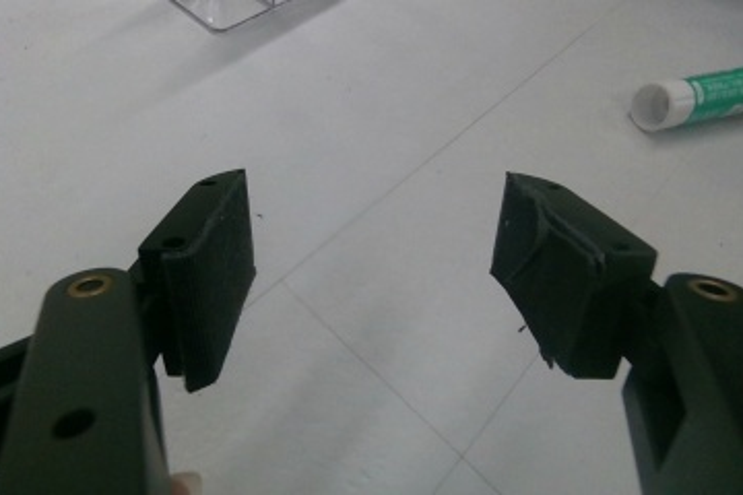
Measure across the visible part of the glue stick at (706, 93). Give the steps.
Actual span ≈ 2.2 cm
Opposite edges: (703, 75), (710, 117)
Span in pixels = √((710 − 703)² + (117 − 75)²) = 43 px
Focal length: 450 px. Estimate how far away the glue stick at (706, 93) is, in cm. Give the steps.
Depth = focal length × actual span ÷ span in pixels = 450 × 2.2 ÷ 43 = 23.0 cm
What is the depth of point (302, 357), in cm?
16.5
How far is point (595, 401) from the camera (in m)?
0.164
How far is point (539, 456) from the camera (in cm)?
15.3
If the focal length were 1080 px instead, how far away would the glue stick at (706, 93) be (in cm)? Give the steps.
Depth = focal length × actual span ÷ span in pixels = 1080 × 2.2 ÷ 43 = 55.3 cm
